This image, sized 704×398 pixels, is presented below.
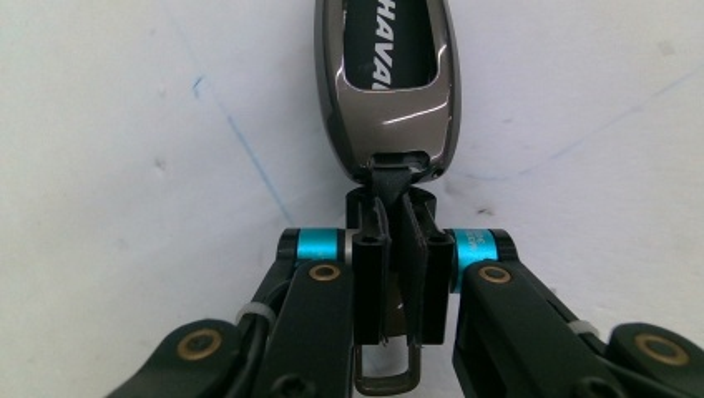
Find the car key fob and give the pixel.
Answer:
(386, 82)

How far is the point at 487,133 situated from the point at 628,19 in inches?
2.56

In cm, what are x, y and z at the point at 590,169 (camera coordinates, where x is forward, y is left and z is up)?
(12.6, -8.4, 1.0)

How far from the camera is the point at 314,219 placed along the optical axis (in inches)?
5.25

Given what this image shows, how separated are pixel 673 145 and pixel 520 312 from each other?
11.2 centimetres

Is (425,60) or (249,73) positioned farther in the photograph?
(249,73)

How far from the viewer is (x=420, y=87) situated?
0.091 m

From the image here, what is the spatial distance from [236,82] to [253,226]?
57 millimetres

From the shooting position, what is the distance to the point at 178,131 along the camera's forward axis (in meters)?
0.141

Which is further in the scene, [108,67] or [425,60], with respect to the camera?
[108,67]

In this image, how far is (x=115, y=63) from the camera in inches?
5.74

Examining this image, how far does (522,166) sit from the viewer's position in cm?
12.8

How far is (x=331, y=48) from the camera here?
93mm

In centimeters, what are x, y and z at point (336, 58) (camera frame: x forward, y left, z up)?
(9.2, 0.4, 3.6)

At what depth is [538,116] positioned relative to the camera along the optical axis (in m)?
0.129

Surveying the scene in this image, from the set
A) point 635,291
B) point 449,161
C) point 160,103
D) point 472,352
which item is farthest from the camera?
point 160,103

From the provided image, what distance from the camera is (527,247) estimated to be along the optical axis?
0.126m

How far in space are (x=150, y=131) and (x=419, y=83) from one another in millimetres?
109
